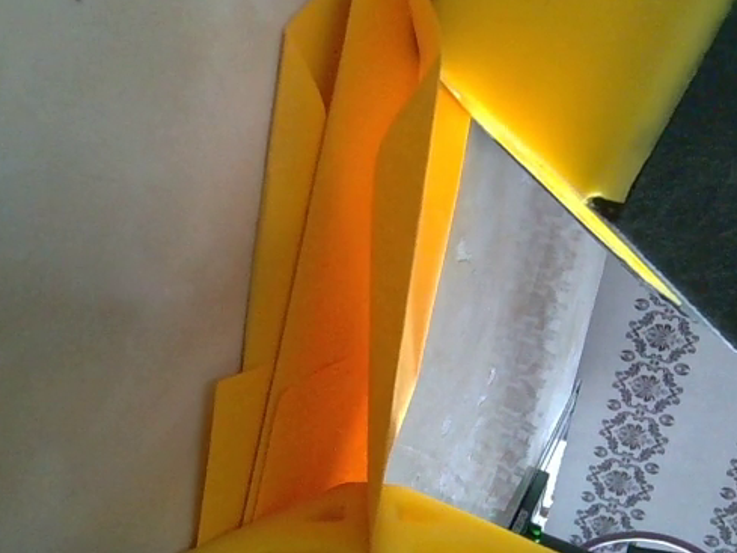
true distance the paper at <345, 279> to pixel <510, 454>: 25.0 cm.
camera distance difference pixel <701, 377> vs pixel <455, 235>: 48.4 cm.
distance from camera to the paper at <345, 279>: 8.2 cm.
farther from camera (pixel <207, 439> vs pixel <538, 369>): Pixel <538, 369>.
pixel <510, 454> depth estimate: 30.2 cm.
measured depth of pixel <561, 519>: 70.2 cm.
